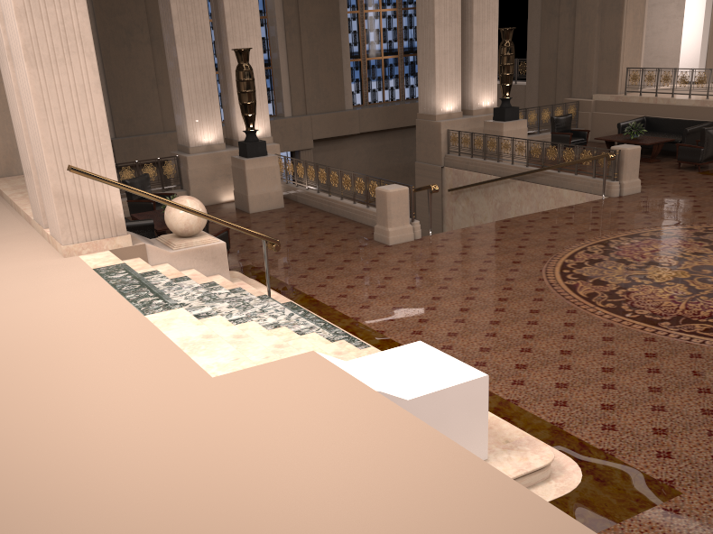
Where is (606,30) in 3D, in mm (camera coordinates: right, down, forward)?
(5997, -5624, 20187)

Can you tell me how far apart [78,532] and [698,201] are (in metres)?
12.5

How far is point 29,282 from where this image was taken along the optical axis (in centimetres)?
772

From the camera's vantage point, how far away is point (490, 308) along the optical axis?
9.14m

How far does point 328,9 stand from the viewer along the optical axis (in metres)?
23.9

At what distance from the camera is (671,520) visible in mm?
5014

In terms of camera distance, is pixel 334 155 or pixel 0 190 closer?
pixel 0 190

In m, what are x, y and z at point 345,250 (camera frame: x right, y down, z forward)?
(-0.17, -0.24, 11.96)

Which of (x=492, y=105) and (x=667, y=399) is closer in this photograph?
(x=667, y=399)

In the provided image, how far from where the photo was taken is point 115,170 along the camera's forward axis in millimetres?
8678

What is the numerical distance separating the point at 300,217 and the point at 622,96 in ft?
31.8

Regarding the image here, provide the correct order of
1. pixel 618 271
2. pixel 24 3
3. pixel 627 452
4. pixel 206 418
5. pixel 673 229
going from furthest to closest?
pixel 673 229 → pixel 618 271 → pixel 24 3 → pixel 627 452 → pixel 206 418

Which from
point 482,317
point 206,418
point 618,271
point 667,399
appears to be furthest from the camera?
point 618,271

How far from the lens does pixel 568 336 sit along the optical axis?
8163 mm

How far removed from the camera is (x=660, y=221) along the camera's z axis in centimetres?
1250

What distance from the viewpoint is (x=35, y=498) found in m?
3.89

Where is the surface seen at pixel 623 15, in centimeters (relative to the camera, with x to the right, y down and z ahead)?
(623, -581, 1969)

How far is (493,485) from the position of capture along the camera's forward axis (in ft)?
12.4

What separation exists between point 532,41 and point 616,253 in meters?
12.9

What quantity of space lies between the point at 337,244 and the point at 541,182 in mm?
5398

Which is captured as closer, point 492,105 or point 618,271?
point 618,271

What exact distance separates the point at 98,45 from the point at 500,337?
641 inches

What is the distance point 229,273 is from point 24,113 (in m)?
2.77
